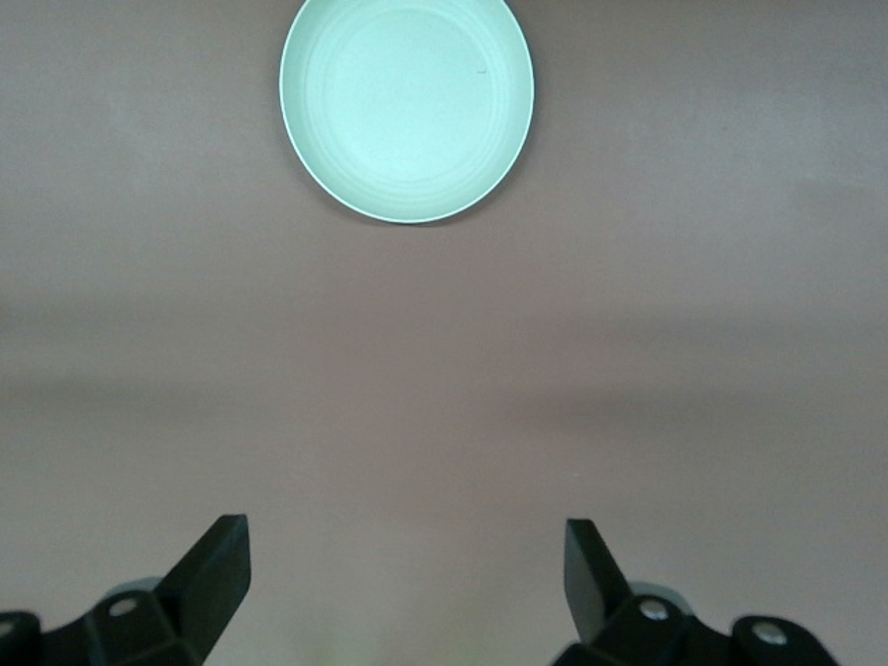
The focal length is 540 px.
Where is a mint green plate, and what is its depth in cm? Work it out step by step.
Position in the image: (408, 93)
Edges: (283, 111), (532, 111)
Size in the image = 532 − 283 = 249 px
True size ≈ 22.4 cm
Distance from the camera = focal length × true size ÷ size in the image = 540 × 22.4 ÷ 249 = 48.6 cm
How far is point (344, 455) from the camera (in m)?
0.58
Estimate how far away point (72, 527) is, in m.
0.60
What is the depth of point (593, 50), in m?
0.49
